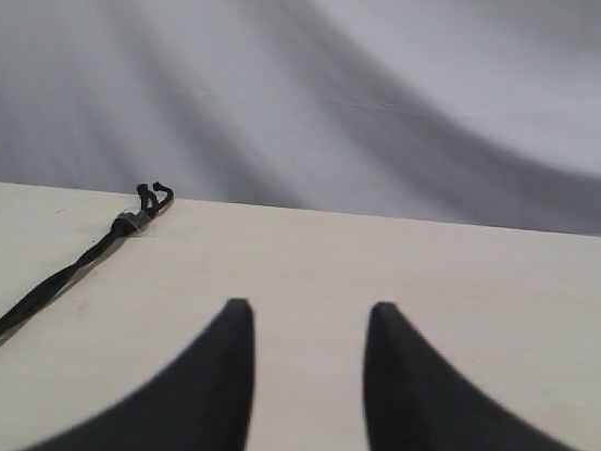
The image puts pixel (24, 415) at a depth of 38.3 cm.
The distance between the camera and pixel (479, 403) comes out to 7.9 cm.
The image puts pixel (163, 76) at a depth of 103.2 cm.
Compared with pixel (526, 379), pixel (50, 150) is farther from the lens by 72.4 cm.
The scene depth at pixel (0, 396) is 39.9 cm.
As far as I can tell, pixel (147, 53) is 102.1 cm from the camera.
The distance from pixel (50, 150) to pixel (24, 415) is 89.8 cm.
